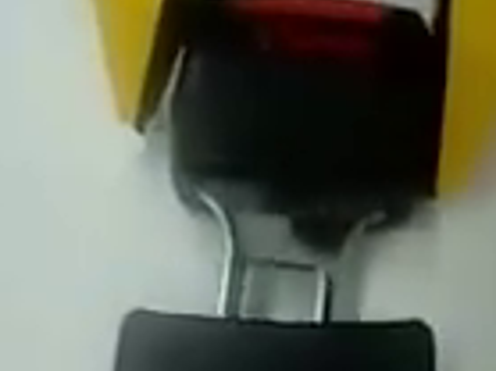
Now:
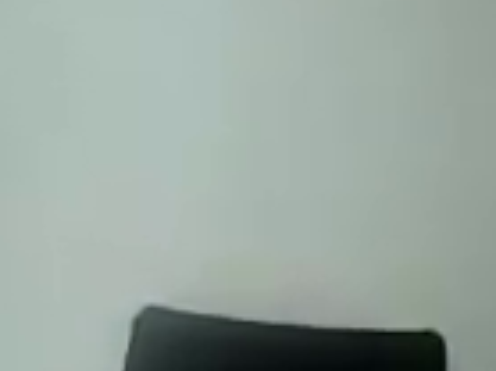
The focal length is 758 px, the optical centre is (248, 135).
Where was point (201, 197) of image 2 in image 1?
out of view
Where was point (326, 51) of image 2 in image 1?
out of view
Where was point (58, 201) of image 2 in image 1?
out of view
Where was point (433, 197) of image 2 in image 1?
out of view
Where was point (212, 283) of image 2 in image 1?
out of view
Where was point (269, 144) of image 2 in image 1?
out of view
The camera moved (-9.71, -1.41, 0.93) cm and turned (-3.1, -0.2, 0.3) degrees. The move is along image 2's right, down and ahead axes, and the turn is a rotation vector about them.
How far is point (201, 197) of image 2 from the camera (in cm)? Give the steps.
Match in image 1: out of view, so can't triangulate
Depth by eye ≈ 15.9 cm
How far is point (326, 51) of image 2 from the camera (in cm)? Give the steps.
Match in image 1: out of view, so can't triangulate
Depth by eye ≈ 17.6 cm
